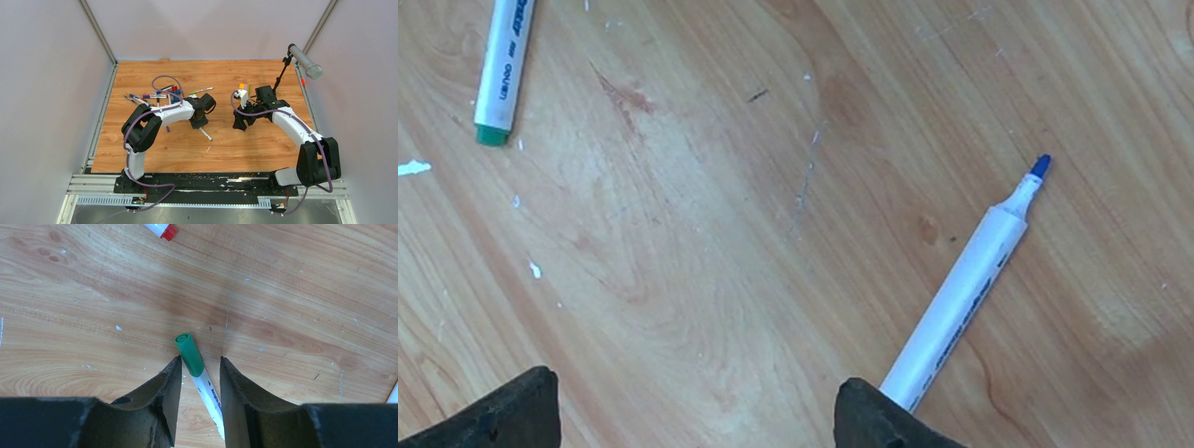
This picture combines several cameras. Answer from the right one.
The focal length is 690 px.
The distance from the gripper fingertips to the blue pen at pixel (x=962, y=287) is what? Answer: Something like 106 mm.
